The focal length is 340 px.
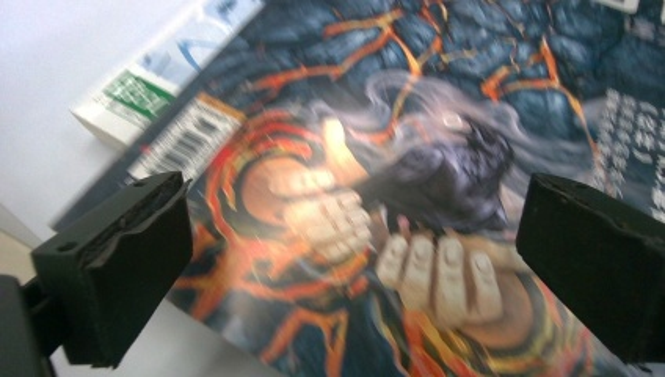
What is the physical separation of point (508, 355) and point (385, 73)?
107mm

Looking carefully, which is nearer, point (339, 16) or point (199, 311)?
point (199, 311)

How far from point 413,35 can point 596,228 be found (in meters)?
0.115

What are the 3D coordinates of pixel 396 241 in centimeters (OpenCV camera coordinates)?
(2.0, 1.7, 10.8)

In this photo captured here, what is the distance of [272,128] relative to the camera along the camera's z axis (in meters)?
0.124

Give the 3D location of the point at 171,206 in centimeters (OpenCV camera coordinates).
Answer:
(-3.6, 0.4, 7.6)

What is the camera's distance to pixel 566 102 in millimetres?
137

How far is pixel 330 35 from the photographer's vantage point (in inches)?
5.72

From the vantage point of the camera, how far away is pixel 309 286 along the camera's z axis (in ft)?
0.330

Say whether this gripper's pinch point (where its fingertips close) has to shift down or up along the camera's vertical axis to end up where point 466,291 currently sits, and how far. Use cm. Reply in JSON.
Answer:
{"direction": "down", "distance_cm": 2.9}

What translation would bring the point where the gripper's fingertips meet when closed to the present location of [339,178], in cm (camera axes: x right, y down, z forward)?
(-0.7, -0.5, 0.5)

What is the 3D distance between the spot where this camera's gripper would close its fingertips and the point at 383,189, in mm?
9

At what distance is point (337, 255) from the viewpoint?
10.5 cm

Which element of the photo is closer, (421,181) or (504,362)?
(504,362)

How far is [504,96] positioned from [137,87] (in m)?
0.149

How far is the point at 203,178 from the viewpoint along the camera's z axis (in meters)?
0.114

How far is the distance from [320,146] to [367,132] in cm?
1.8

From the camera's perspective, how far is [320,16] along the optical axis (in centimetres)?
15.0

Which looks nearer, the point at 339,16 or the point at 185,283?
the point at 185,283

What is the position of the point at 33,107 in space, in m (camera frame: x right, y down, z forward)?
(-0.135, -0.036, 0.153)

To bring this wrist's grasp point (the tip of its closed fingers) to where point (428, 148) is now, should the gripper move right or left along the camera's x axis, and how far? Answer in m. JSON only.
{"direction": "right", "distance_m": 0.026}

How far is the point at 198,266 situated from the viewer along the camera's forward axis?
0.322 feet

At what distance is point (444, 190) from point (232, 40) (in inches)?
4.14

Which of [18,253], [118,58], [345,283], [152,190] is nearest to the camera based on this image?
[152,190]

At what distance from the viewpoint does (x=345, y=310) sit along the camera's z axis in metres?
0.098

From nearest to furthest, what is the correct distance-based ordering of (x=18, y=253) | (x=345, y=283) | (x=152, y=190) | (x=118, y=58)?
(x=152, y=190), (x=345, y=283), (x=18, y=253), (x=118, y=58)

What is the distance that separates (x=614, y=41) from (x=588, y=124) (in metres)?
0.054
